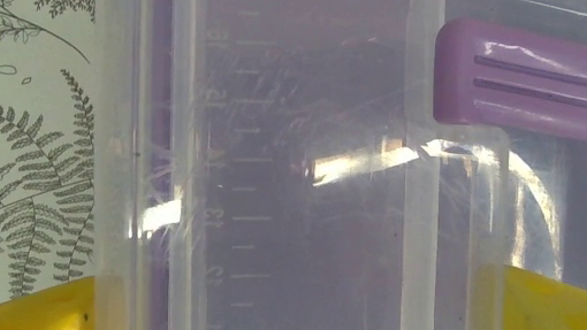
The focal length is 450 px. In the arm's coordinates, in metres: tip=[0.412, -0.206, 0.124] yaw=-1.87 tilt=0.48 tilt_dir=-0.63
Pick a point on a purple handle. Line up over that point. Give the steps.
Purple handle: pixel (504, 77)
Going straight down, the gripper lands at: (259, 215)
Error right in the image ≈ 0.090 m
Error up in the image ≈ 0.053 m
Image right, in the arm's axes = (cos(yaw), sin(yaw)) = (cos(-1.87), sin(-1.87)) = (-0.295, -0.956)
Image up, in the arm's axes = (-sin(yaw), cos(yaw)) = (0.956, -0.295)
Move = error right × image right + error up × image up = 0.090 × (-0.295, -0.956) + 0.053 × (0.956, -0.295) = (0.024, -0.102) m
Goal = tip + move = (0.412, -0.206) + (0.024, -0.102) = (0.436, -0.308) m
Length of the move = √(0.024² + (-0.102)²) = 0.105 m
Already lined up (within 0.02 m)? 0.105 ≥ 0.02, so no
